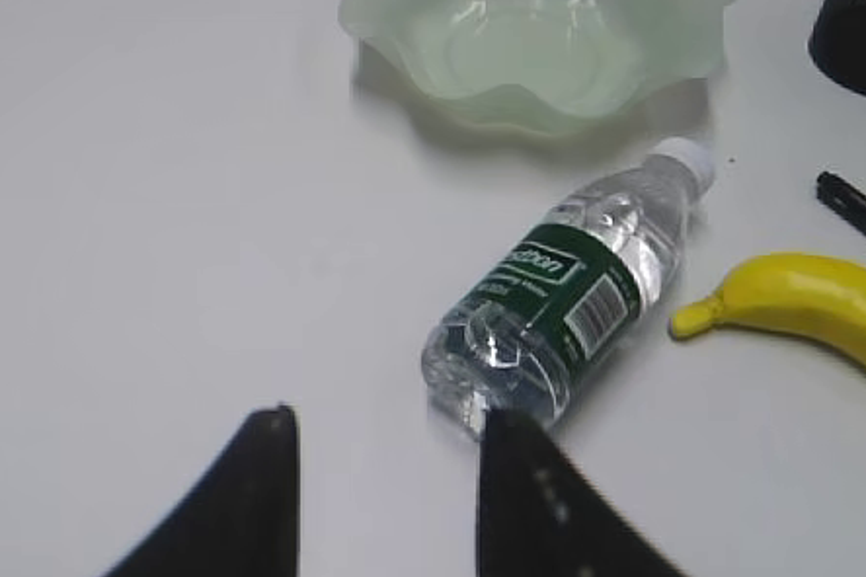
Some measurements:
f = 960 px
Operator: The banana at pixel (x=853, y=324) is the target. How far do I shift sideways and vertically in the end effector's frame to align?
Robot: Right by 7.8 inches; down by 4.3 inches
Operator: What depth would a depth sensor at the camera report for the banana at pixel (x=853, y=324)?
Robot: 15.7 inches
